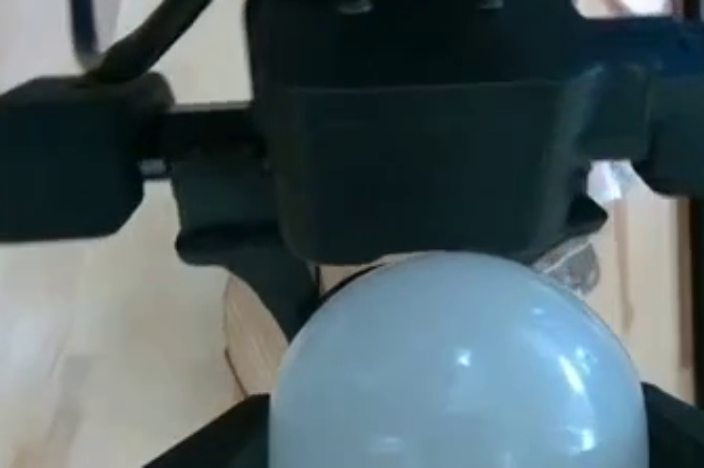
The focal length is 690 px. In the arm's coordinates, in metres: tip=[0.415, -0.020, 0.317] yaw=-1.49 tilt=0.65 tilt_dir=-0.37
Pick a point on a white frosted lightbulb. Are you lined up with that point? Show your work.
White frosted lightbulb: at (457, 454)
Going straight down, the gripper lands at: (474, 424)
Gap right in the image ≈ -0.009 m
Gap up in the image ≈ -0.005 m
Image right, in the arm's axes = (cos(yaw), sin(yaw)) = (cos(-1.49), sin(-1.49)) = (0.081, -0.997)
Image up, in the arm's axes = (-sin(yaw), cos(yaw)) = (0.997, 0.081)
Move = gap right × image right + gap up × image up = -0.009 × (0.081, -0.997) + (-0.005) × (0.997, 0.081) = (-0.006, 0.009) m
New position = tip + move = (0.415, -0.020) + (-0.006, 0.009) = (0.409, -0.011) m
Length of the move = √((-0.006)² + 0.009²) = 0.011 m
Lined up (within 0.02 m)? 0.011 < 0.02, so yes
